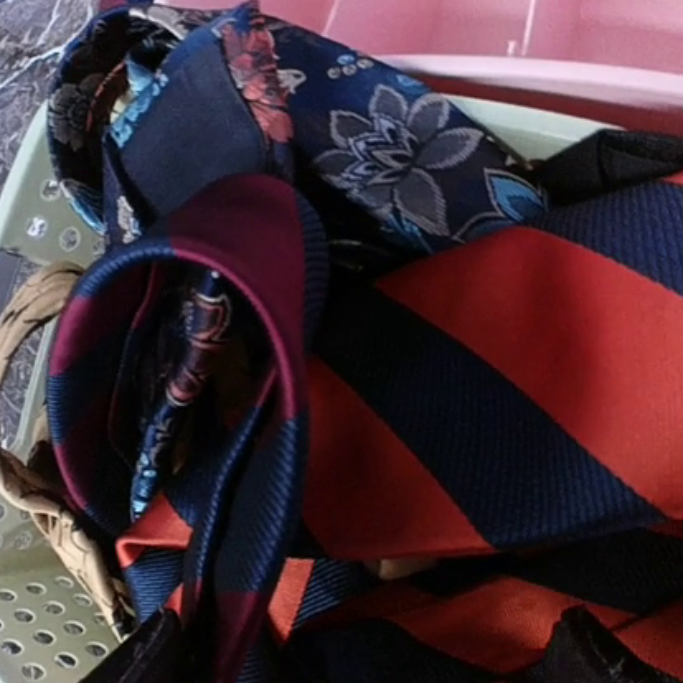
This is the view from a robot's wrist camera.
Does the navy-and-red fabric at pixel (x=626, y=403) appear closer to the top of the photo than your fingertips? Yes.
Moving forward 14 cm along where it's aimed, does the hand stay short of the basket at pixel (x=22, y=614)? no
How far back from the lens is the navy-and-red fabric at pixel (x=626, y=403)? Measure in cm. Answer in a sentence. Looking through the camera, the navy-and-red fabric at pixel (x=626, y=403) is about 6.7 cm away.
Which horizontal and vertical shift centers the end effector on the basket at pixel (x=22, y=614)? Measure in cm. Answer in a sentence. The lateral and vertical move bringing the gripper in line with the basket at pixel (x=22, y=614) is 14.1 cm to the left and 8.7 cm down.
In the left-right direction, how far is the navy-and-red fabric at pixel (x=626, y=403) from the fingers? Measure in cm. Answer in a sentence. Taken left-right from the claw, the navy-and-red fabric at pixel (x=626, y=403) is located 3.3 cm to the right.
